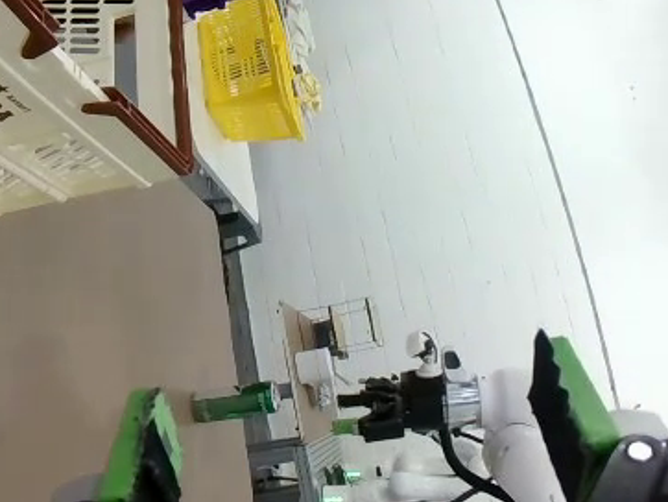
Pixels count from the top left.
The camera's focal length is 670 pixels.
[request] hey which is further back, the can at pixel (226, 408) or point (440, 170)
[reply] point (440, 170)
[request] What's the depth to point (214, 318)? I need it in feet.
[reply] 4.1 feet
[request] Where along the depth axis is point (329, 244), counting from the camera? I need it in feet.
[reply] 14.7 feet
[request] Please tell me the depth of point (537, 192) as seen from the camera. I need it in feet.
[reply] 13.7 feet
